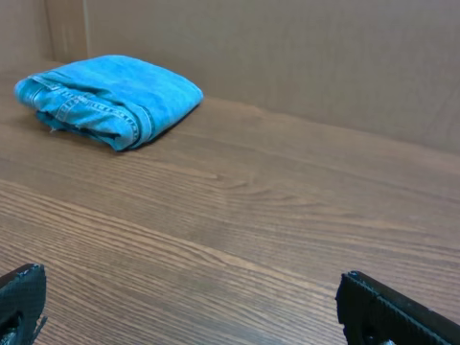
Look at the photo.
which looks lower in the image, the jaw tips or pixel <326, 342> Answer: Pixel <326, 342>
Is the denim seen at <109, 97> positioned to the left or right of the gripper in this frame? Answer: Left
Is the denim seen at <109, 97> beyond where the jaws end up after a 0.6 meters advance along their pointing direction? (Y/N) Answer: N
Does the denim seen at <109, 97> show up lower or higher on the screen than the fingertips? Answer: Higher
